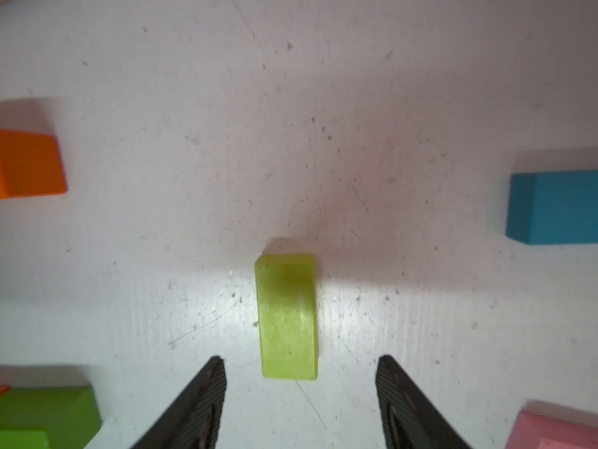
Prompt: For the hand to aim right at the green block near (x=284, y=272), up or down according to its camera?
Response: up

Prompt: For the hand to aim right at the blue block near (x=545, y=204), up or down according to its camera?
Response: up

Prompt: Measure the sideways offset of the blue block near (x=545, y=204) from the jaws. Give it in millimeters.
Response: 103 right

